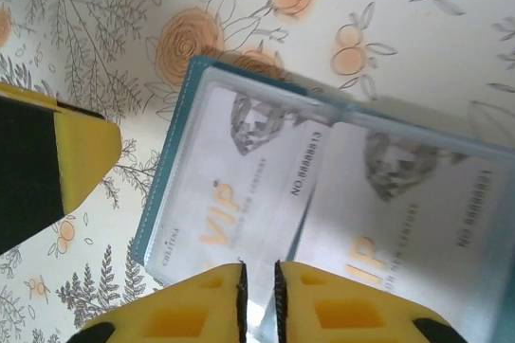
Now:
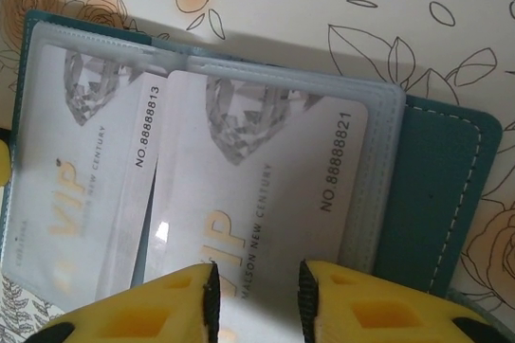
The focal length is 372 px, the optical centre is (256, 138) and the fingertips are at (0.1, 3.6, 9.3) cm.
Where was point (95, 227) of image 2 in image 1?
[245, 240]
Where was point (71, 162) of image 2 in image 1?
[229, 184]
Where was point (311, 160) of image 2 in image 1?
[453, 204]
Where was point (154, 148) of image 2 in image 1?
[310, 181]
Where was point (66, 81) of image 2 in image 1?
[233, 118]
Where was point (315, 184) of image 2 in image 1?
[454, 224]
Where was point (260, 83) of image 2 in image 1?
[413, 140]
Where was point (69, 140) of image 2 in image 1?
[230, 166]
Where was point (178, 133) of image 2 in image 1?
[336, 171]
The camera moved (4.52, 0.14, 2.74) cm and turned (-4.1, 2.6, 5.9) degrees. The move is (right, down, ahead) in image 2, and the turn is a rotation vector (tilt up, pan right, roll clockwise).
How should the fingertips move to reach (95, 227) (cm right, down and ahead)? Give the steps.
Match in image 1: (245, 240)
Lens distortion: small
Without the rotation = (245, 240) rotated by (4.1, -2.6, -5.9) degrees = (237, 214)
Shift in x = 237 - 95 = 142 px
Pixels from centre = 237 - 256 = -19 px
Depth = (focal length · move right - pixels from centre · move ahead) / shift = (372 · 4.52 - (-19) · 2.74) / 142 = (1681.44 - (-52.06)) / 142 = 1733.5 / 142 = 12.2 cm
Right of the camera = (x - centre x) · depth / focal length = (95 - 256) · 12.2 / 372 = -5.3 cm
Down from the camera = (y - centre y) · depth / focal length = (227 - 138) · 12.2 / 372 = 2.9 cm
Offset = (right, down, depth) - fingertips = (-5.3, 2.9, 12.2) - (0.1, 3.6, 9.3) = (-5.4, -0.7, 2.9) cm
Between the fingers? no
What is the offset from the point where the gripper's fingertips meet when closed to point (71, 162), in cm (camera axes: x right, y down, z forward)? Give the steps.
Match in image 1: (229, 184)
Lens distortion: small
Without the rotation = (229, 184) rotated by (4.1, -2.6, -5.9) degrees = (216, 161)
Shift in x = 216 - 71 = 145 px
Pixels from centre = 216 - 256 = -40 px
Depth = (focal length · move right - pixels from centre · move ahead) / shift = (372 · 4.52 - (-40) · 2.74) / 145 = (1681.44 - (-109.6)) / 145 = 1791.04 / 145 = 12.4 cm
Right of the camera = (x - centre x) · depth / focal length = (71 - 256) · 12.4 / 372 = -6.2 cm
Down from the camera = (y - centre y) · depth / focal length = (162 - 138) · 12.4 / 372 = 0.8 cm
Offset = (right, down, depth) - fingertips = (-6.2, 0.8, 12.4) - (0.1, 3.6, 9.3) = (-6.3, -2.8, 3.1) cm
Between the fingers? no
